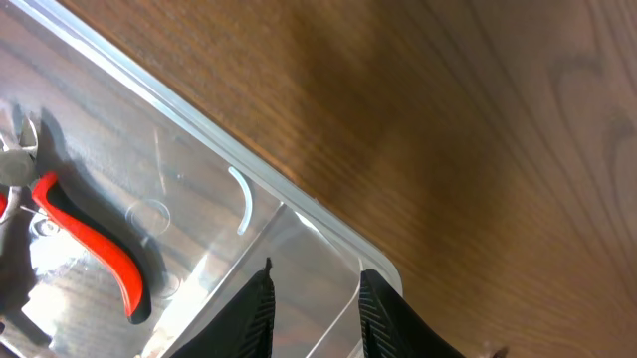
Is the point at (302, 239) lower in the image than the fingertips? No.
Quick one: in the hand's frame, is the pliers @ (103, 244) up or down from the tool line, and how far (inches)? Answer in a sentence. For the arm to point straight at the pliers @ (103, 244), its up/down shift in gripper coordinates is 0.8 inches down.
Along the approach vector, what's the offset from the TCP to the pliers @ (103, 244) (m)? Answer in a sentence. The forward offset of the pliers @ (103, 244) from the gripper's fingertips along the gripper's axis is 0.053 metres.
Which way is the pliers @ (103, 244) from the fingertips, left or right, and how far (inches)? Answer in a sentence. The side offset from the fingertips to the pliers @ (103, 244) works out to 4.0 inches left.
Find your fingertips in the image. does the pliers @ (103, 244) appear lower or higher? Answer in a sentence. In the image, the pliers @ (103, 244) appears higher than the fingertips.
